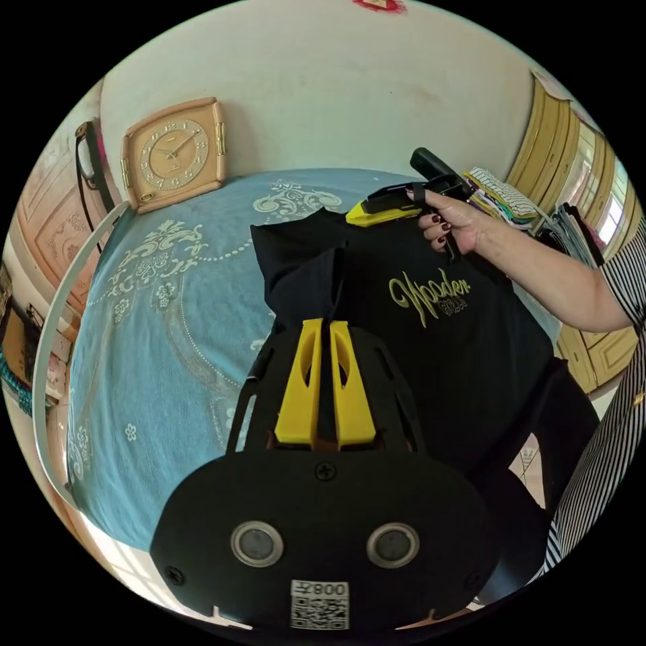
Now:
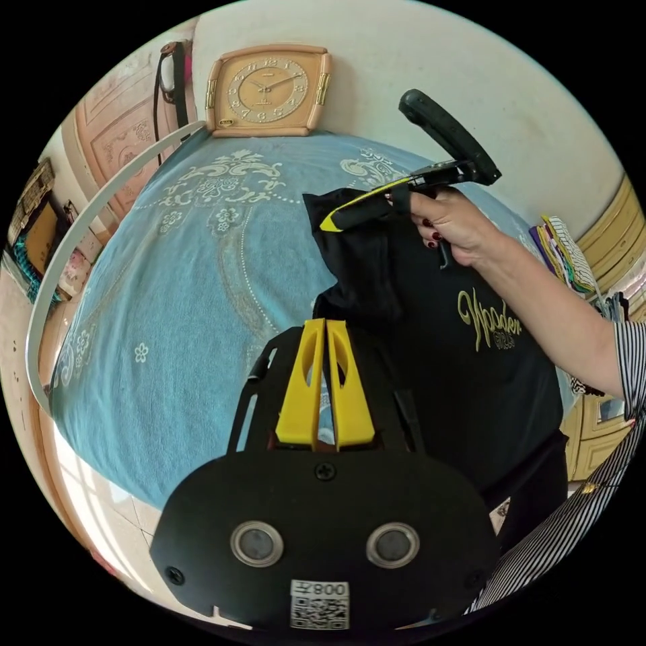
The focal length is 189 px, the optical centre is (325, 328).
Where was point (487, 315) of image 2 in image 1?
[426, 290]
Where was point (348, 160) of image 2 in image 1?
[260, 199]
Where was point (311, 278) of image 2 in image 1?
[245, 324]
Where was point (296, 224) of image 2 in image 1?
[223, 279]
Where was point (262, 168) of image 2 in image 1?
[186, 235]
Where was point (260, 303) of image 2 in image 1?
[209, 360]
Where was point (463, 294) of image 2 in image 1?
[394, 281]
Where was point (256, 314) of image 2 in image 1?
[208, 371]
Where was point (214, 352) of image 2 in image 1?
[185, 413]
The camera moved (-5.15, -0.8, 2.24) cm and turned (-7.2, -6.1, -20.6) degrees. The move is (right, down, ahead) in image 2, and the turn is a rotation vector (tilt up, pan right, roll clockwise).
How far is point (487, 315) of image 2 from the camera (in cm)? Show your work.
Match in image 1: (426, 290)
Lens distortion: too large to triangulate
Depth by eye ≈ 25.8 cm
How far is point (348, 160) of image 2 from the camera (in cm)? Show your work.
Match in image 1: (260, 199)
Lens distortion: too large to triangulate
Depth by eye ≈ 37.6 cm
